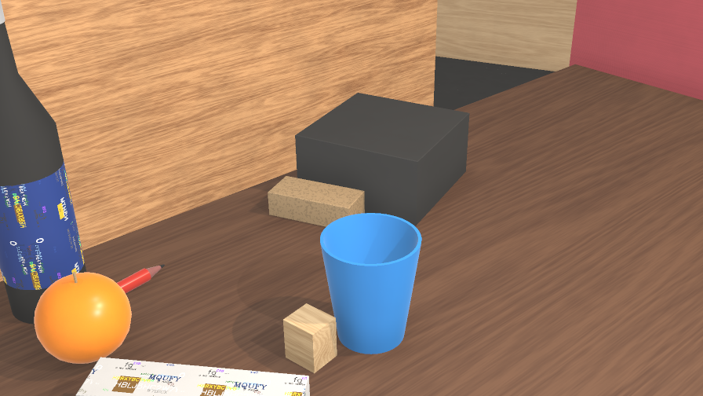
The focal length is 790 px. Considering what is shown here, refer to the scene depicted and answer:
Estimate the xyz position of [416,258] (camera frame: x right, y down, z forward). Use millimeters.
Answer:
(56, 52, 683)

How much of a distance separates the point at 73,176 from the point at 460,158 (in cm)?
61.6

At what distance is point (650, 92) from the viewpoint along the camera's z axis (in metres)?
1.281

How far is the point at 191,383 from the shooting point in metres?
0.626

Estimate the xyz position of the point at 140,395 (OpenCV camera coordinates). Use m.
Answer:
(-0.164, 0.153, 0.615)

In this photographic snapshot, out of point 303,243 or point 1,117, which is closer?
point 1,117

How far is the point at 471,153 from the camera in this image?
3.565 feet

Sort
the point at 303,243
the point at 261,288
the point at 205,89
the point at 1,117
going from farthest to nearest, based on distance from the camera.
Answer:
the point at 205,89 → the point at 303,243 → the point at 261,288 → the point at 1,117

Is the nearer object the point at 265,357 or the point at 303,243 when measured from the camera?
the point at 265,357

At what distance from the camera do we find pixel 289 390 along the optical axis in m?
0.618

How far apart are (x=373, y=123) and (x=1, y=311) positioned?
464 millimetres

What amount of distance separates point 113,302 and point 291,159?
0.857m

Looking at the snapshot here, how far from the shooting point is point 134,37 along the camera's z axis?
121.9cm

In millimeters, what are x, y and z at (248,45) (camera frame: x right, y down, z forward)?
(-178, -263, 1364)

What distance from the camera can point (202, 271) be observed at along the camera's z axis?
33.06 inches

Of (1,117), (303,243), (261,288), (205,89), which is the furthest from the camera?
(205,89)

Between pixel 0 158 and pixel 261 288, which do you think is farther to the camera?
pixel 261 288

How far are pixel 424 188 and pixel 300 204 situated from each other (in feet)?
0.478

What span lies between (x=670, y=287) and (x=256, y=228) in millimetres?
451

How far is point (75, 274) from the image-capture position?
686mm

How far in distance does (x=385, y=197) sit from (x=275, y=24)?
58.3 centimetres

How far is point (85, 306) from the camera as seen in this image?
67.3 cm

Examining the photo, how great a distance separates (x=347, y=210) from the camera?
0.894 m
